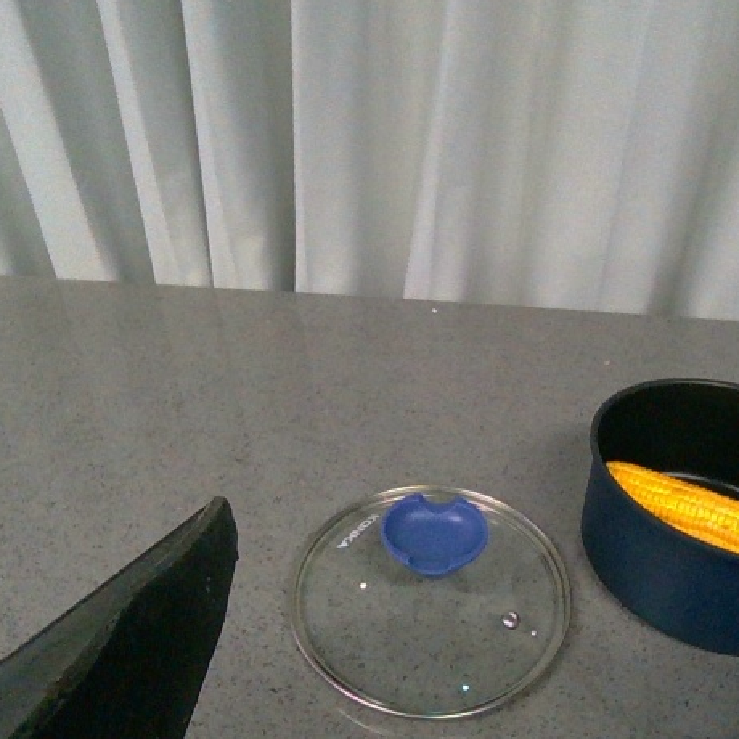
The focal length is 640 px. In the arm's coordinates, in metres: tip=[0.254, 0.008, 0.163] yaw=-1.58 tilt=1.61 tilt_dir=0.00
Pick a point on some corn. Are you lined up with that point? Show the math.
Corn: pixel (685, 503)
Going straight down, the gripper lands: below the picture
Error right in the picture ≈ 0.145 m
Error up in the picture ≈ 0.217 m
Picture right, in the arm's axes = (cos(yaw), sin(yaw)) = (cos(-1.58), sin(-1.58)) = (-0.009, -1.000)
Picture up, in the arm's axes = (-sin(yaw), cos(yaw)) = (1.000, -0.009)
Move = error right · picture right + error up · picture up = 0.145 · (-0.009, -1.000) + 0.217 · (1.000, -0.009) = (0.216, -0.147) m
New position = tip + move = (0.254, 0.008) + (0.216, -0.147) = (0.470, -0.139) m
Length of the move = √(0.216² + (-0.147)²) = 0.261 m
Lined up (within 0.02 m)? 0.261 ≥ 0.02, so no
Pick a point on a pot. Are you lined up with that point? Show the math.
Pot: pixel (686, 575)
Going straight down, the gripper lands: below the picture
Error right in the picture ≈ 0.132 m
Error up in the picture ≈ 0.171 m
Picture right, in the arm's axes = (cos(yaw), sin(yaw)) = (cos(-1.58), sin(-1.58)) = (-0.009, -1.000)
Picture up, in the arm's axes = (-sin(yaw), cos(yaw)) = (1.000, -0.009)
Move = error right · picture right + error up · picture up = 0.132 · (-0.009, -1.000) + 0.171 · (1.000, -0.009) = (0.170, -0.134) m
New position = tip + move = (0.254, 0.008) + (0.170, -0.134) = (0.424, -0.126) m
Length of the move = √(0.170² + (-0.134)²) = 0.216 m
Lined up (within 0.02 m)? 0.216 ≥ 0.02, so no
